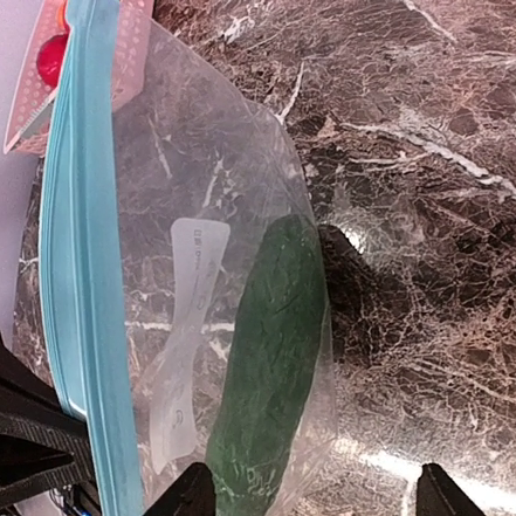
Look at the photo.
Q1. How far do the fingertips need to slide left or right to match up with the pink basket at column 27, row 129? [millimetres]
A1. 308 millimetres left

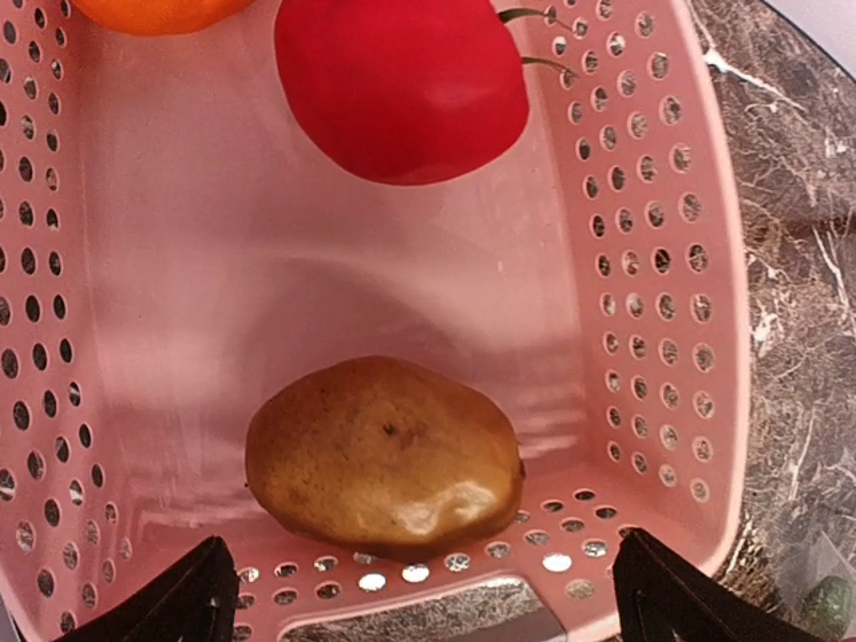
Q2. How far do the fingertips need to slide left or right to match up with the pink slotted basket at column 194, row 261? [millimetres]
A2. 83 millimetres left

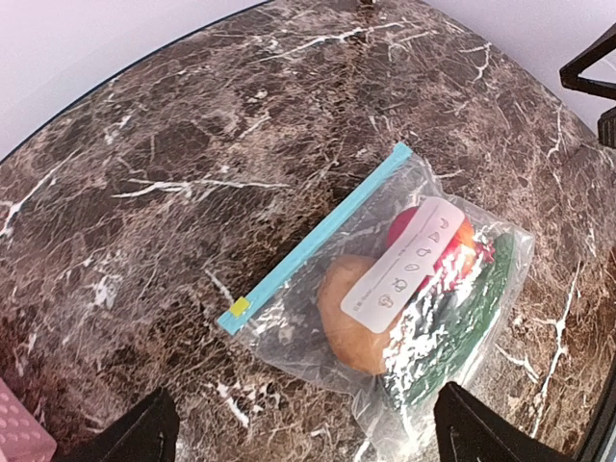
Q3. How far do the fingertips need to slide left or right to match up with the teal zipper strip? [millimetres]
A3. 54 millimetres left

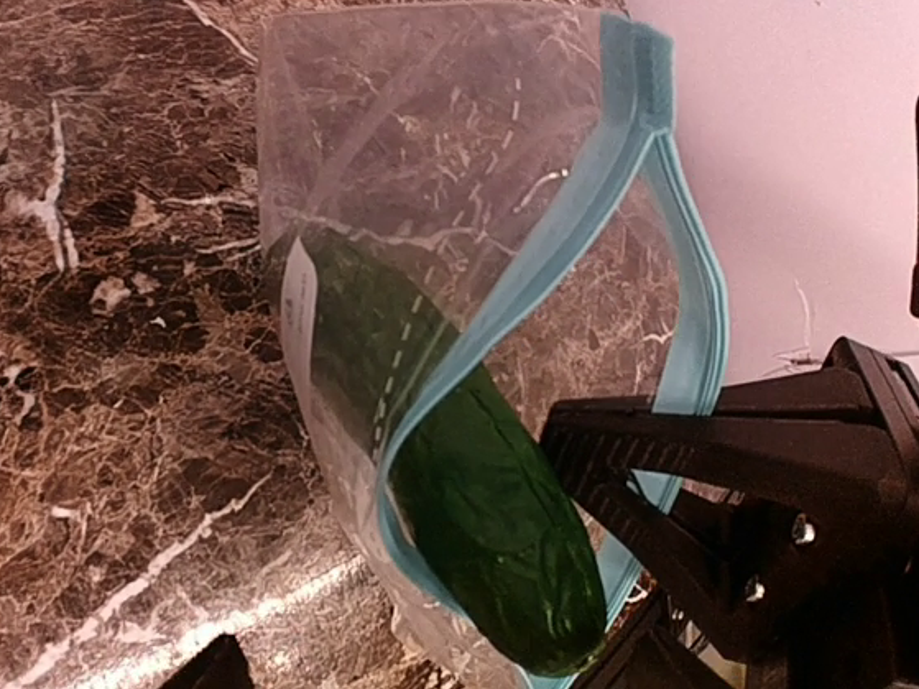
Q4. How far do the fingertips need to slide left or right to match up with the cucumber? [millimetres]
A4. 10 millimetres right

